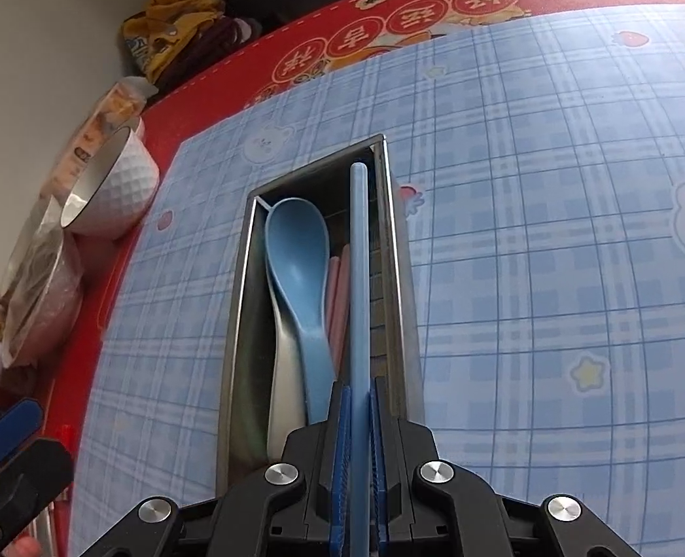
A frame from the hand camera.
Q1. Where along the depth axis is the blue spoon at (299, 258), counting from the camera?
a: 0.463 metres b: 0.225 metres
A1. b

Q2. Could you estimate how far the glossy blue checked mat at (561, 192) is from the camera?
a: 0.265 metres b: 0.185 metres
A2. b

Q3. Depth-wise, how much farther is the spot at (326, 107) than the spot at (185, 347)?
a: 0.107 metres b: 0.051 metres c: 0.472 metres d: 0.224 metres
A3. b

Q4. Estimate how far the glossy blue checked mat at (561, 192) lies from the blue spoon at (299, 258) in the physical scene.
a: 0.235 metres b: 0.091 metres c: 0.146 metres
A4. c

